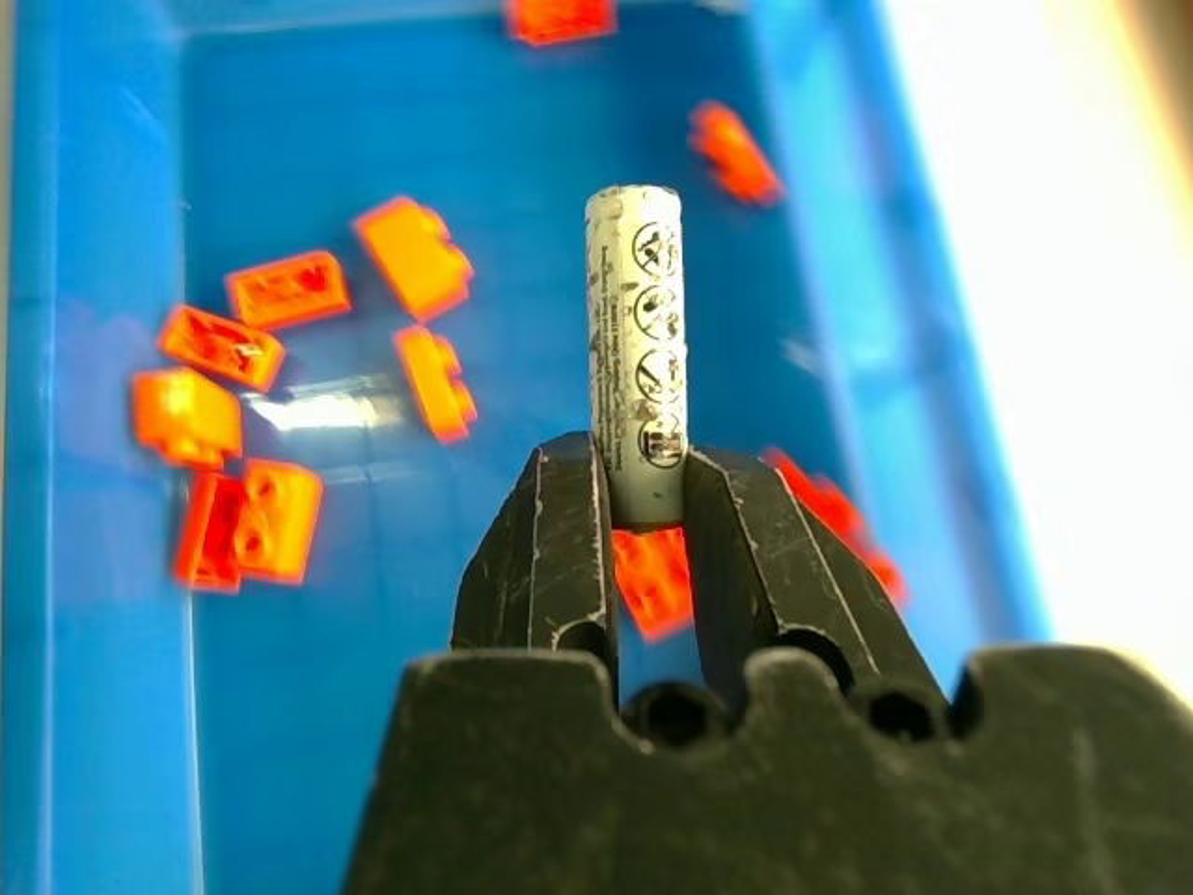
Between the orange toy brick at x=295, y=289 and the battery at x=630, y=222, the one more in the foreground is the battery.
